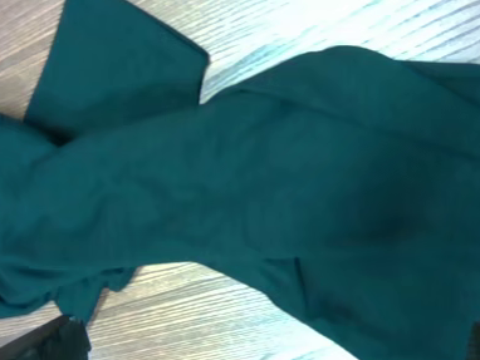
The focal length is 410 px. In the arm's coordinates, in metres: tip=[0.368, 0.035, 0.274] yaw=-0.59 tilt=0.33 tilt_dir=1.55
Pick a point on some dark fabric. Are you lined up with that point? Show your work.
Dark fabric: at (365, 182)
Spot straight below the gripper: (335, 182)
Offset right in the image ≈ 0.026 m
Offset up in the image ≈ 0.001 m
Image right, in the arm's axes = (cos(yaw), sin(yaw)) = (cos(-0.59), sin(-0.59)) = (0.831, -0.556)
Image up, in the arm's axes = (-sin(yaw), cos(yaw)) = (0.556, 0.831)
Move = offset right × image right + offset up × image up = 0.026 × (0.831, -0.556) + 0.001 × (0.556, 0.831) = (0.022, -0.014) m
Target = tip + move = (0.368, 0.035) + (0.022, -0.014) = (0.390, 0.021) m
Length of the move = √(0.022² + (-0.014)²) = 0.026 m
Lined up (within 0.02 m)? 0.026 ≥ 0.02, so no
